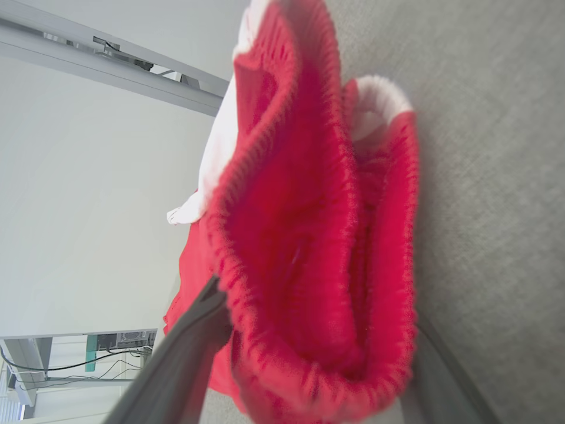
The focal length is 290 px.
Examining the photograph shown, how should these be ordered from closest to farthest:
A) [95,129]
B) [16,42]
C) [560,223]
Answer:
[560,223] → [16,42] → [95,129]

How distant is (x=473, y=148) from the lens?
76 millimetres

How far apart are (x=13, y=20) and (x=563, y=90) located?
22.41 inches

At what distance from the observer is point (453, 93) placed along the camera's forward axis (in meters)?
0.084

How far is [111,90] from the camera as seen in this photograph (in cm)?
47.6

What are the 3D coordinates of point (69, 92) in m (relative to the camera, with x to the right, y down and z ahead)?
(-0.334, -0.188, 0.463)

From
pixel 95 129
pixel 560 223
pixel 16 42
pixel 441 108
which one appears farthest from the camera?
pixel 95 129

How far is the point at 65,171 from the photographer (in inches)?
22.49

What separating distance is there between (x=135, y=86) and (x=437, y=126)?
51.6 centimetres

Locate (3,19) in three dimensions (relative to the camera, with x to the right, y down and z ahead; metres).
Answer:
(-0.363, -0.251, 0.373)

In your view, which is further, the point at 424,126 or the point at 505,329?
the point at 424,126

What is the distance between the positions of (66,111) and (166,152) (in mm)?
169

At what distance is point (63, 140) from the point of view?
52.2 cm

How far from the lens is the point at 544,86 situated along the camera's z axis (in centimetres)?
6.4

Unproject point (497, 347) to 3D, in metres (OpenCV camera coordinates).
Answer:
(0.050, 0.032, 0.064)

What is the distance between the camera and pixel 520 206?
0.212ft

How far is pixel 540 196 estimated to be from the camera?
0.202 ft

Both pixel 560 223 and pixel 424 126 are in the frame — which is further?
pixel 424 126

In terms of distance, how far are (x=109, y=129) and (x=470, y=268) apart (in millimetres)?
598

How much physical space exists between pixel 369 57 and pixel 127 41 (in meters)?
0.443

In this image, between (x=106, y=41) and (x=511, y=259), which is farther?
(x=106, y=41)

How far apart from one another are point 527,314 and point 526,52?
0.064 metres

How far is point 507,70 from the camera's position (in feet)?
0.236
